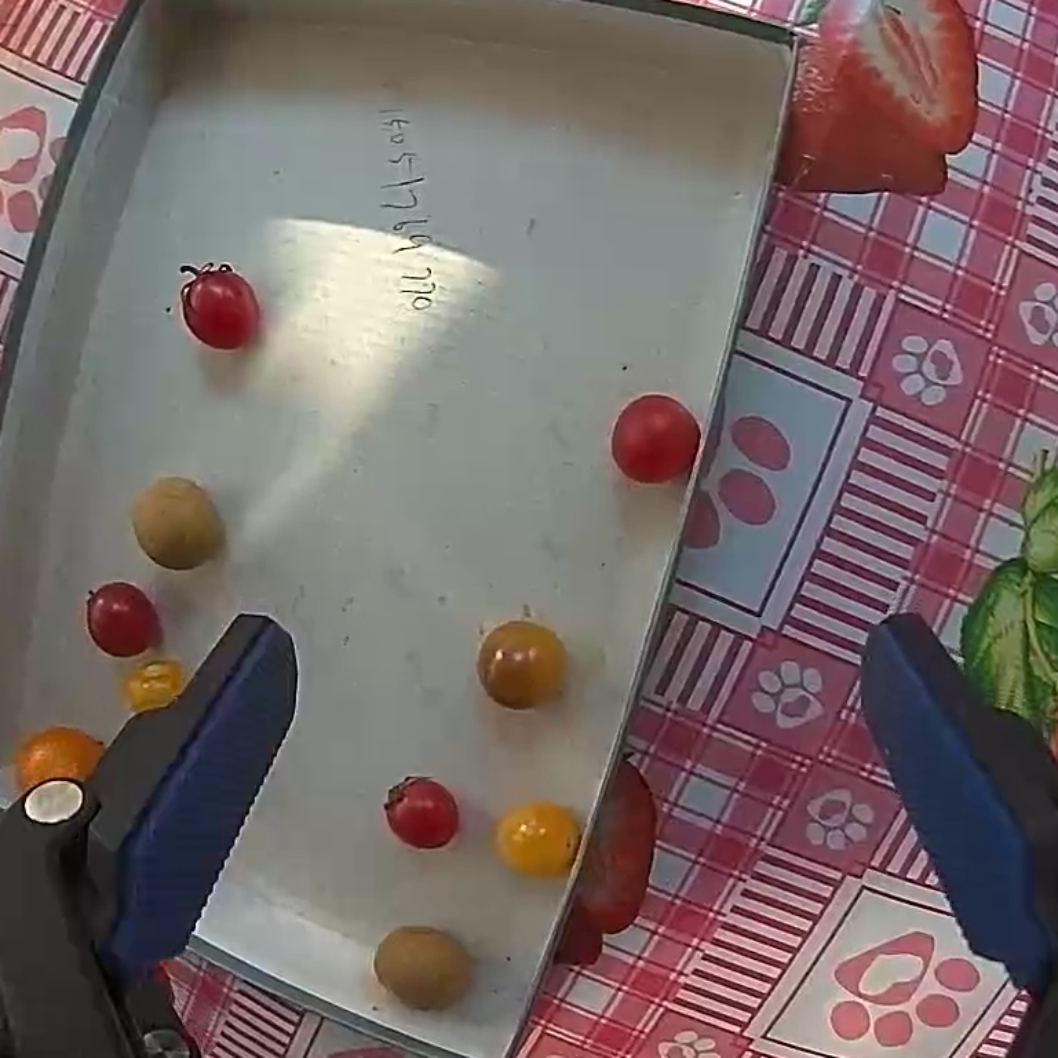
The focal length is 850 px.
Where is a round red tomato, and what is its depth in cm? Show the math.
Position in the image: (653, 436)
Opposite edges: (610, 438), (699, 438)
Size in pixels = 699 - 610 = 89 px
Real size: about 2.1 cm
Distance from the camera = focal length * real size / size in pixels = 850 * 2.1 / 89 = 20.1 cm
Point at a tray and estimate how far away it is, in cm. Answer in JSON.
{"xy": [408, 473], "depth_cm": 22.8}
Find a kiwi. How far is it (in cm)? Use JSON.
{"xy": [424, 970], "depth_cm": 20.2}
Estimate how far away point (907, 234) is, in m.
0.218
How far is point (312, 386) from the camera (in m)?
0.235
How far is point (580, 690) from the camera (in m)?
0.217
